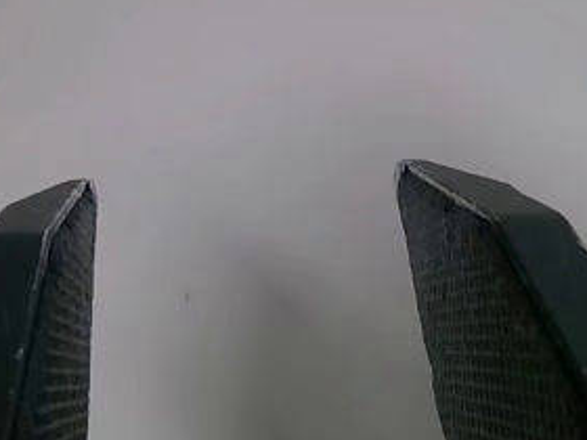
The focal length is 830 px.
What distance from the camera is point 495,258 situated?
7.5 cm

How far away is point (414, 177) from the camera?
0.100 meters

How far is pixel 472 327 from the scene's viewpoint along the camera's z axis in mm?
82

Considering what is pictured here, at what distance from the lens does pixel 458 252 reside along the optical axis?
0.280 feet

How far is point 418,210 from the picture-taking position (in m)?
0.098

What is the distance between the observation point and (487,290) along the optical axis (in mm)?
78

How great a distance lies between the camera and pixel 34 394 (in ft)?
0.211

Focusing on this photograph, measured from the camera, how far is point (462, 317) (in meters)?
0.085

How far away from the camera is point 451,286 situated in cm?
8.7
